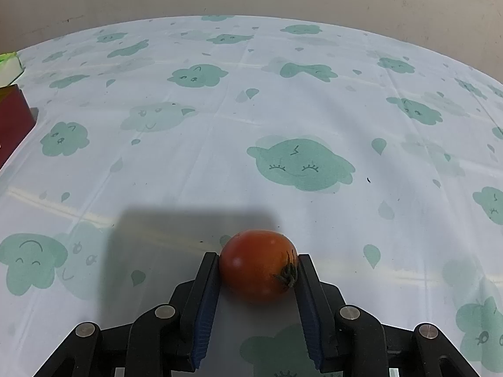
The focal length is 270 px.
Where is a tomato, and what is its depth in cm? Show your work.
Location: (258, 263)
Edge pixels: (219, 266), (296, 266)
Size in the image = 296 − 219 = 77 px
Physical size ≈ 3.2 cm
Depth = focal length × physical size / size in the image = 270 × 3.2 / 77 = 11.2 cm
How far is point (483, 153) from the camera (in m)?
0.197
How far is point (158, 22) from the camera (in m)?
0.415
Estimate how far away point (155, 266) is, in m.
0.127
